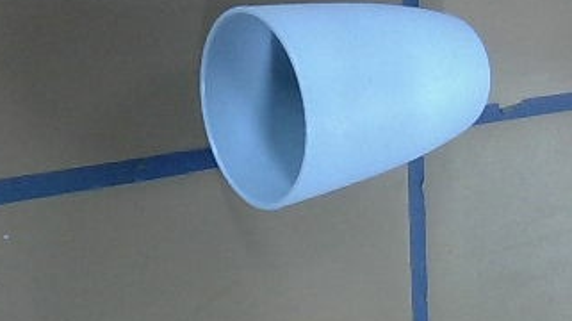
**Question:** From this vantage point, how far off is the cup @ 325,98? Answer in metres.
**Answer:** Around 0.295 m.

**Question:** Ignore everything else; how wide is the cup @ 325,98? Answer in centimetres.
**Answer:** Probably around 7.1 cm.

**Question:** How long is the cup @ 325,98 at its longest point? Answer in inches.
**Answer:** My estimate is 4.7 in.

